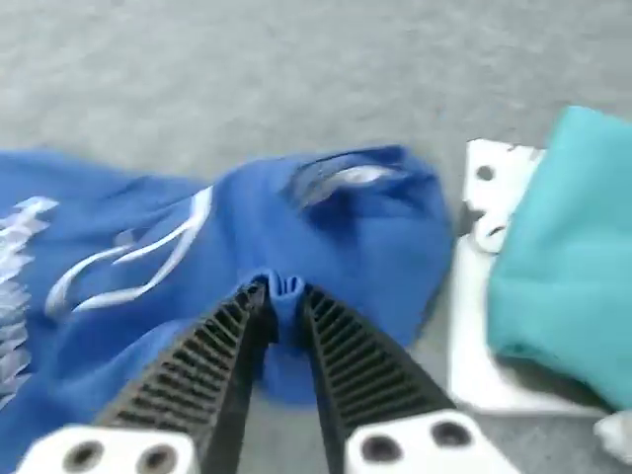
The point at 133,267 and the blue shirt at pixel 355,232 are 114 millimetres apart.
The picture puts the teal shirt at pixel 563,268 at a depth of 220 millimetres.
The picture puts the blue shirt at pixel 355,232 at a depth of 227 millimetres.
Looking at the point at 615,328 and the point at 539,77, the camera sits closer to the point at 615,328.
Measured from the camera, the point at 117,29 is 297 millimetres away.
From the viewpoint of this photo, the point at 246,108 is 283 millimetres away.
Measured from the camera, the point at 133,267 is 227 millimetres away.
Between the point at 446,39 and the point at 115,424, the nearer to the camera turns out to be the point at 115,424.
